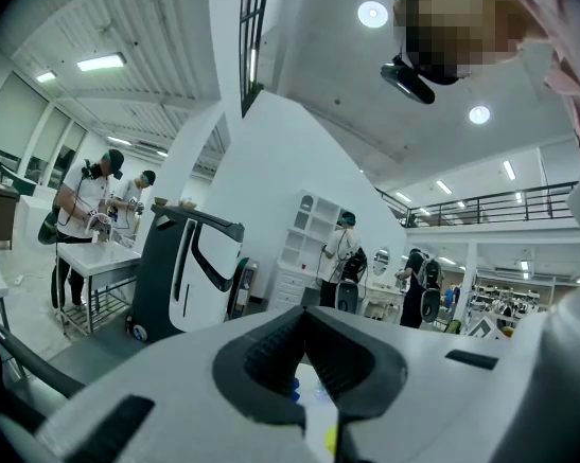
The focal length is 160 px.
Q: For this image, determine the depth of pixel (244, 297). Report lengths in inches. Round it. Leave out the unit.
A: 65
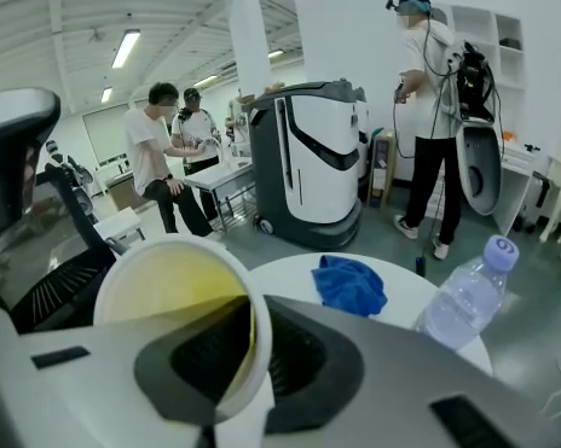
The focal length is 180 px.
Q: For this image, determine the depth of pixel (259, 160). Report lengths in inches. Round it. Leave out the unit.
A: 46
